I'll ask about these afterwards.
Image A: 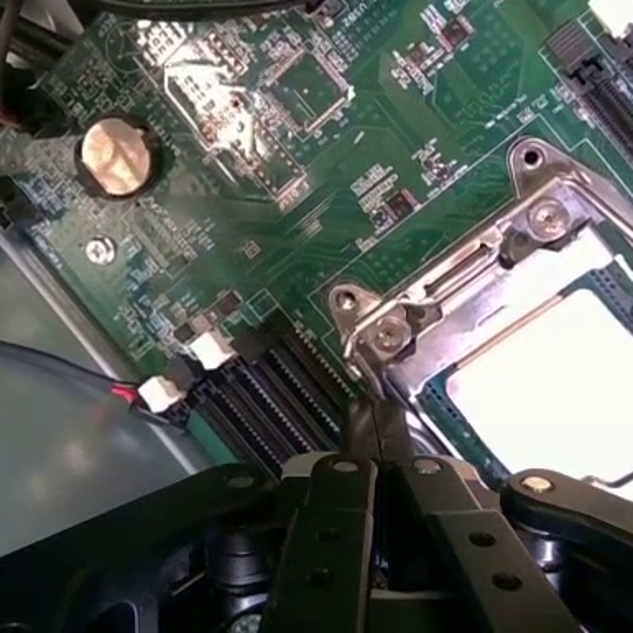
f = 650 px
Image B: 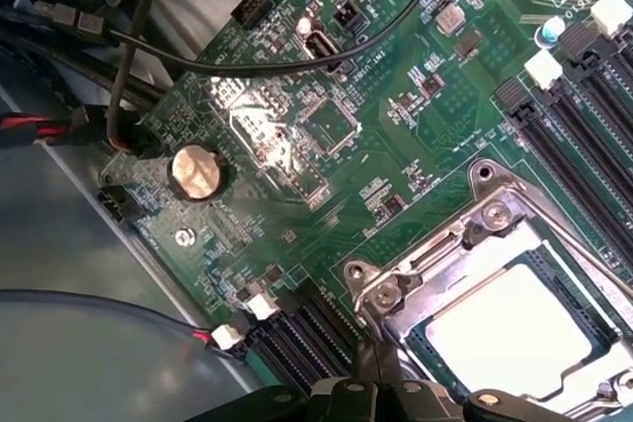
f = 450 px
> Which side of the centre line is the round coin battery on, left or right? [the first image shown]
Left
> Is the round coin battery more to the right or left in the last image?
Left
